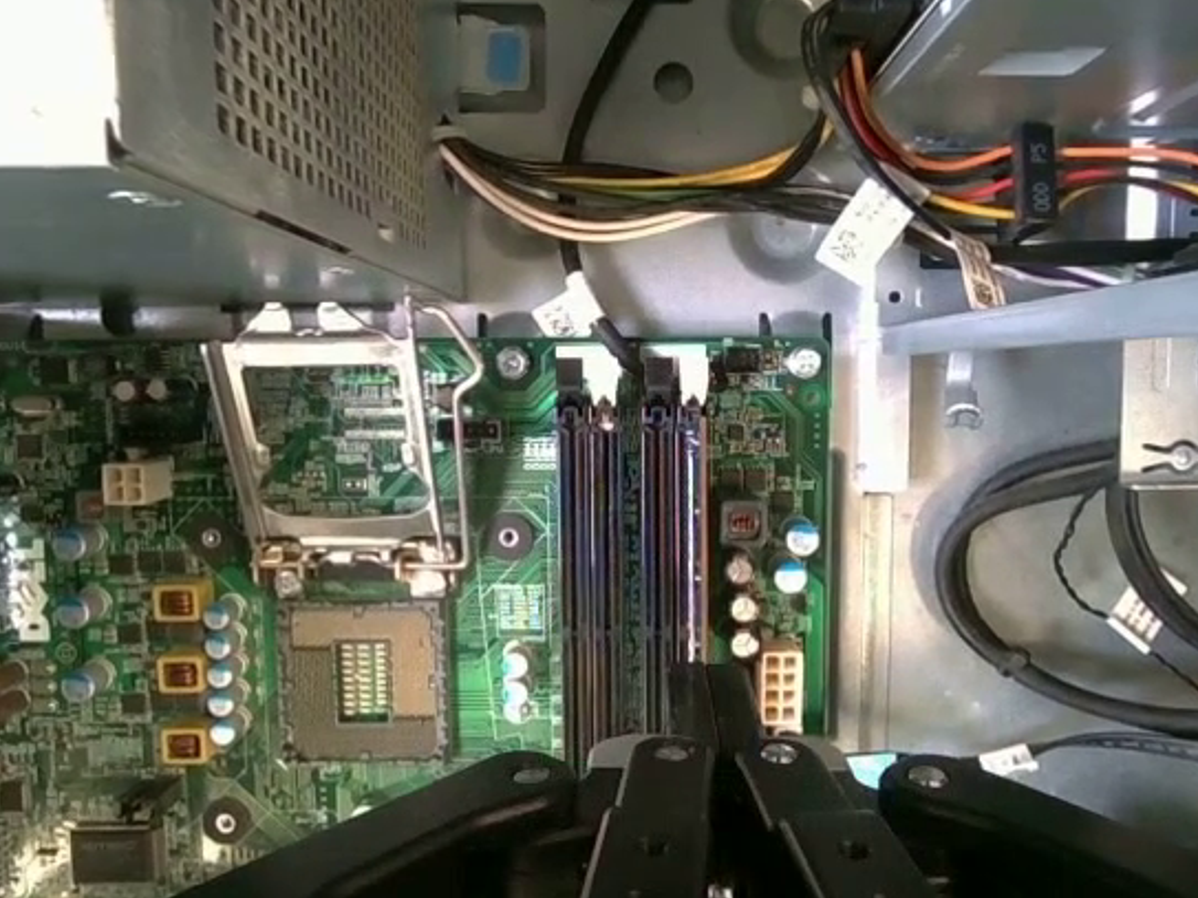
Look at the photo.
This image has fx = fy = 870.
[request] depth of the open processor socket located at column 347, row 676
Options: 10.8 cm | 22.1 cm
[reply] 22.1 cm
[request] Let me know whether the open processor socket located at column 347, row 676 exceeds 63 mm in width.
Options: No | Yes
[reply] No
